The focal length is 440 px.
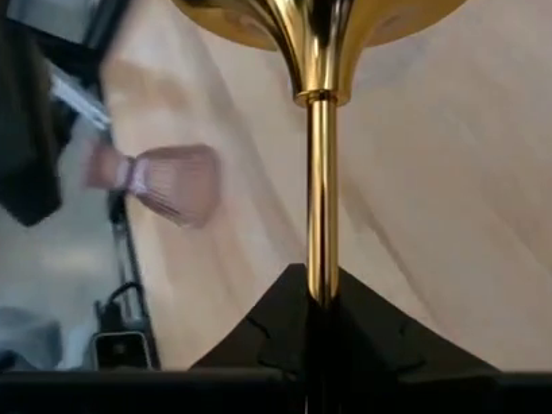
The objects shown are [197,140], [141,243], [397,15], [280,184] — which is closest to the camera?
[397,15]

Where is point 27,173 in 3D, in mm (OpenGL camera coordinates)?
(-56, 8, -96)

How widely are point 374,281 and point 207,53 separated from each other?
0.843 ft

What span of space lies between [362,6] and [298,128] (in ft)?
0.593

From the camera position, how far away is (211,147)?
346mm

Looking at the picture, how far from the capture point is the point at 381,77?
229mm

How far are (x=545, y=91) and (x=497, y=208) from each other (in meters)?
0.048

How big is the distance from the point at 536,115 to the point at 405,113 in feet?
0.194

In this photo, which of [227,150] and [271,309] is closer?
[271,309]

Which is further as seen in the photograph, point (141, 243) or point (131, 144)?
point (131, 144)

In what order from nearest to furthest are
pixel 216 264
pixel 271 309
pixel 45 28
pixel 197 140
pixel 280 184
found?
pixel 271 309, pixel 280 184, pixel 216 264, pixel 197 140, pixel 45 28

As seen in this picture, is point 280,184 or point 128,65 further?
point 128,65

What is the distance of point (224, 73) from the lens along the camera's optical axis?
13.70 inches

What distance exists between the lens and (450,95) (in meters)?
0.198

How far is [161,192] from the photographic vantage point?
1.053 ft

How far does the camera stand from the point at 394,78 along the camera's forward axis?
222mm

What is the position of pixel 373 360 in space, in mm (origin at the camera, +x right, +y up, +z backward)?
(14, -23, -64)

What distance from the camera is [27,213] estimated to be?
106mm

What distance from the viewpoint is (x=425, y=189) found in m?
0.200

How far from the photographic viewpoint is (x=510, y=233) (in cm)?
17.0

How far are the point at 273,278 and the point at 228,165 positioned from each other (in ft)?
0.323

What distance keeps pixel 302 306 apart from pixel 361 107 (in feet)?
0.581

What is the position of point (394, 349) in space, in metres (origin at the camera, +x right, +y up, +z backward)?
(0.017, -0.021, -0.064)
